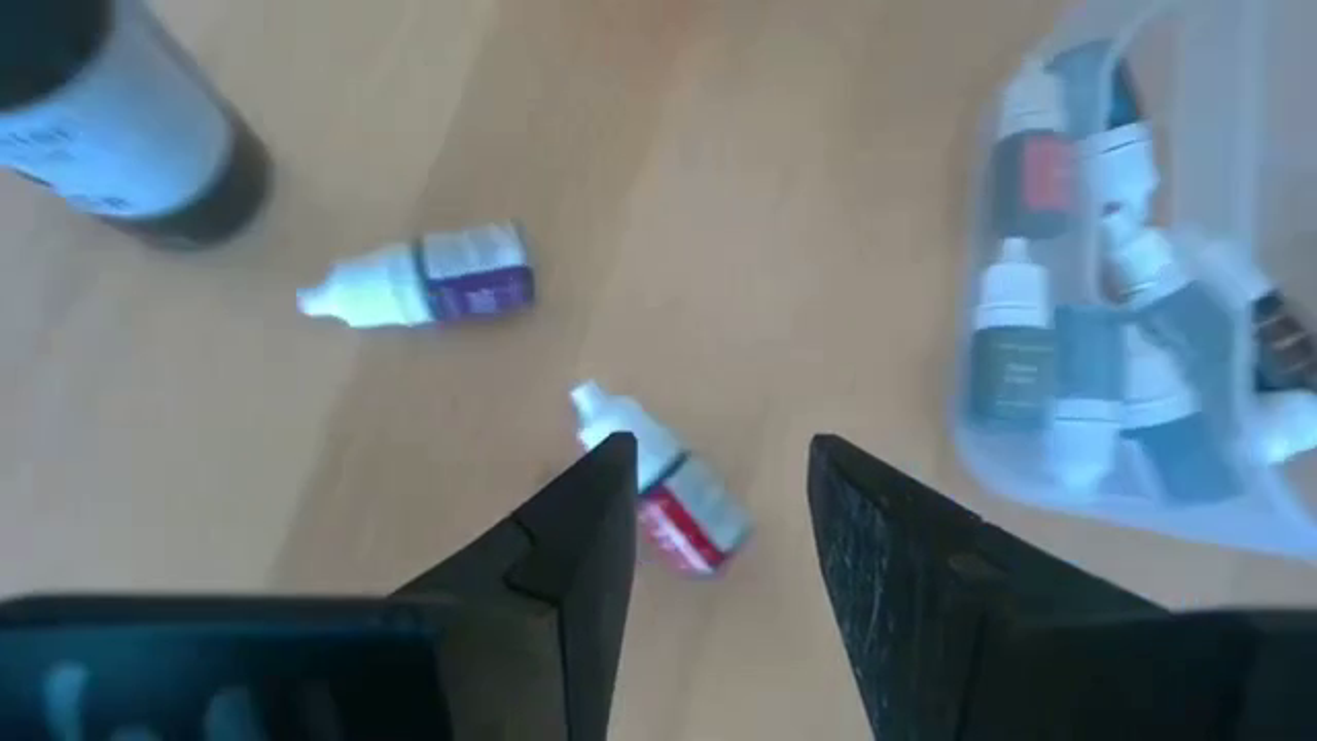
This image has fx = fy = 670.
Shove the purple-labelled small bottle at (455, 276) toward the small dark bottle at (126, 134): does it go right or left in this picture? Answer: Left
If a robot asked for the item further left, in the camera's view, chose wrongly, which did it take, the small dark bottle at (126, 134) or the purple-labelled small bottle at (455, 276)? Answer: The purple-labelled small bottle
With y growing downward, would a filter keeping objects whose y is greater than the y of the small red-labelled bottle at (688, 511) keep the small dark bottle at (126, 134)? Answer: No
